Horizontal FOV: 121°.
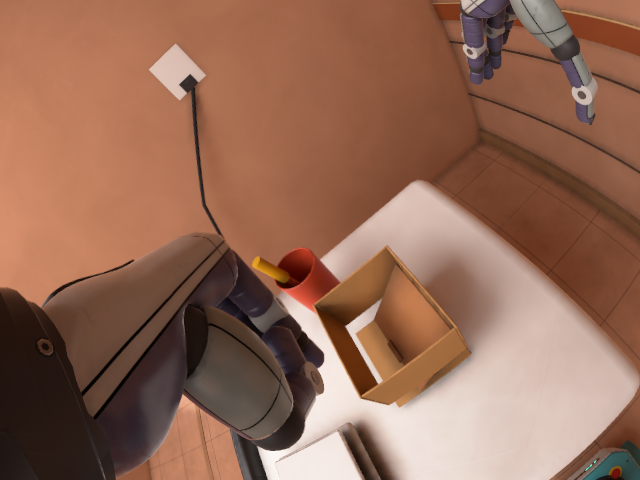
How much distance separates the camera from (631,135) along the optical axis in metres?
0.630

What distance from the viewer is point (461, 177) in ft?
5.267

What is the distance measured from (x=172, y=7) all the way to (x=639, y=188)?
1913 millimetres

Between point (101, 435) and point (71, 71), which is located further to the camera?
point (71, 71)

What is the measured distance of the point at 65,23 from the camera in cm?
62.0

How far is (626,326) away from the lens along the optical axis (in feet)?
2.360

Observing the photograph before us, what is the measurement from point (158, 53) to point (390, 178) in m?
1.264

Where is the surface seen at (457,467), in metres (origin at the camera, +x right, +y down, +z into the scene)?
(0.180, 0.298, 0.291)

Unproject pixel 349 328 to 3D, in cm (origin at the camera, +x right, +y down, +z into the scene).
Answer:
(5.2, 15.5, 51.5)

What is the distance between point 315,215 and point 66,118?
1252mm

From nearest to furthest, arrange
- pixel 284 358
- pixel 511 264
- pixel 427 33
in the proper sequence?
pixel 284 358
pixel 511 264
pixel 427 33

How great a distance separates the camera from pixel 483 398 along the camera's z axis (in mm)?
329

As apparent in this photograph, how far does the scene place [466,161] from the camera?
5.394 feet

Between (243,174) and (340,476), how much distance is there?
118.6cm

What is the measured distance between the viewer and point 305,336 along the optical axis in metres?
0.155

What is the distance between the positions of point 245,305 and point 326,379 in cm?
40.4

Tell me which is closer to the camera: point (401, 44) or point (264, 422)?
point (264, 422)

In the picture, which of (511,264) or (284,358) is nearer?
(284,358)

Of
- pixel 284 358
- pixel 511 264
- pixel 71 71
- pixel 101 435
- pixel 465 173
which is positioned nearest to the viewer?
pixel 101 435

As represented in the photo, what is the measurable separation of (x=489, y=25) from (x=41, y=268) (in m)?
1.826

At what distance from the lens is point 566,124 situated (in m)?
0.939

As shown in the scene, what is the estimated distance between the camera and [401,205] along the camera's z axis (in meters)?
0.604

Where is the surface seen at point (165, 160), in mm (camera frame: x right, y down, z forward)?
(-632, -325, 1105)
